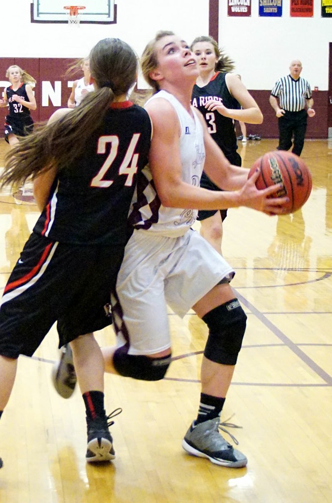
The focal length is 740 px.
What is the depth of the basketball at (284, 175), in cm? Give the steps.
Edges: (261, 156), (304, 204)
Real span ≈ 22.5 cm
Apparent span = √((304 − 261)² + (204 − 156)²) = 64 px
Distance from the camera = focal length × real span ÷ apparent span = 740 × 22.5 ÷ 64 = 260.2 cm
